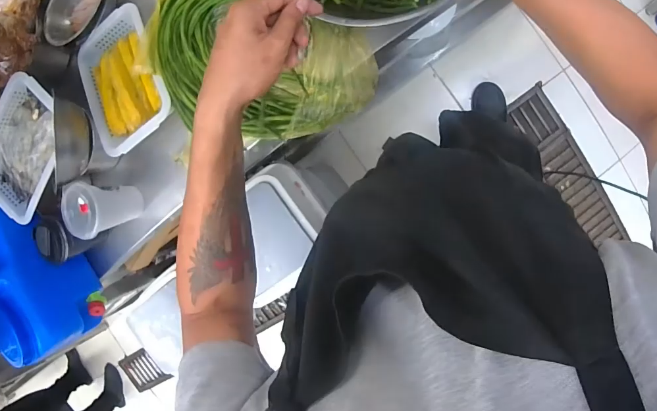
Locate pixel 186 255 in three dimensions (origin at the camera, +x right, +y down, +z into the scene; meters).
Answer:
(-0.141, 0.052, 0.382)

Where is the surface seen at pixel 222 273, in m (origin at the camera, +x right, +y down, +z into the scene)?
(-0.106, 0.070, 0.393)

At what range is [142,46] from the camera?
21.84 inches

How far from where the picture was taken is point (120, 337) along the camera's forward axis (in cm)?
189.0

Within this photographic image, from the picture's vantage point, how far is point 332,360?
10.15 inches

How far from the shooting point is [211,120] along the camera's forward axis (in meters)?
0.324

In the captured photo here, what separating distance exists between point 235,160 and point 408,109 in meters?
1.106

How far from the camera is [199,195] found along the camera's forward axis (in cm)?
35.6

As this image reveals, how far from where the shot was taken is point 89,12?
2.026 feet

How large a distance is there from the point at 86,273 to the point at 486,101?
48.72 inches

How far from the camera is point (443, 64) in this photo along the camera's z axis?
1265 millimetres

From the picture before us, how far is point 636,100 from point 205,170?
367mm

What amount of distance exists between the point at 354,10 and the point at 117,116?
0.414m

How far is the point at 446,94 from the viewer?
51.42 inches

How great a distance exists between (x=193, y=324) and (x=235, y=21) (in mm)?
300

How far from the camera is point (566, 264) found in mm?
222

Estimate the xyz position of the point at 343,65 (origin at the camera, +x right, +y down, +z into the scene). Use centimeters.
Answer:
(2.0, -19.3, 53.6)
